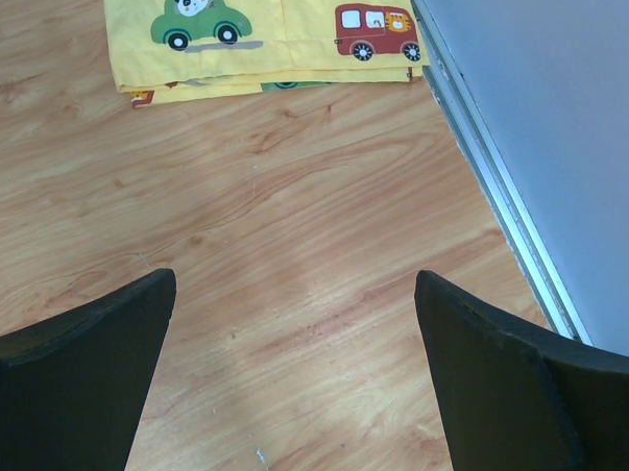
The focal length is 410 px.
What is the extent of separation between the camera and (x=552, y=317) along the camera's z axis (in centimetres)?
39.8

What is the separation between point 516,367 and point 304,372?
0.29 metres

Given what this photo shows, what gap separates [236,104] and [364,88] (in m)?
0.12

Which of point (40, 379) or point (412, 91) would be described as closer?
point (40, 379)

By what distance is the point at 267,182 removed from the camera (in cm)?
36.5

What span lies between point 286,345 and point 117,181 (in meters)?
0.20

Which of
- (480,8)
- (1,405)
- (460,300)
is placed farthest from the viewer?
(480,8)

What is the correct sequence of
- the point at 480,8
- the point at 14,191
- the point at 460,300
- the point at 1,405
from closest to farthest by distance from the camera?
the point at 1,405 → the point at 460,300 → the point at 14,191 → the point at 480,8

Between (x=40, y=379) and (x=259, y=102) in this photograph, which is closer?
(x=40, y=379)

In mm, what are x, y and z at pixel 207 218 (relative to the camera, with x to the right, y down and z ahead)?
(-94, -15, 355)

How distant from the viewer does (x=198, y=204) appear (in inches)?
13.99

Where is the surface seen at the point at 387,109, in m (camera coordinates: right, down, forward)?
(0.070, -0.121, 0.387)

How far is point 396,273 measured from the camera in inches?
14.74

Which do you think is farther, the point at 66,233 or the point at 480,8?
the point at 480,8

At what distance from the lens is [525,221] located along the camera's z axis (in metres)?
0.41

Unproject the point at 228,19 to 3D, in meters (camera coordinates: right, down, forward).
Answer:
(-0.078, -0.198, 0.364)

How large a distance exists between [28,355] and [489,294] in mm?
382

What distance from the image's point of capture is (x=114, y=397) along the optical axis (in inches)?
4.19

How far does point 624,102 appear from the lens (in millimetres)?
285

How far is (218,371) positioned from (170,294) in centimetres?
21.8

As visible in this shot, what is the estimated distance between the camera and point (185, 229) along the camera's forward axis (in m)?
0.35

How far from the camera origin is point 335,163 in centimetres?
37.5

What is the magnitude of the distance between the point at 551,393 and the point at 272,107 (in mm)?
345
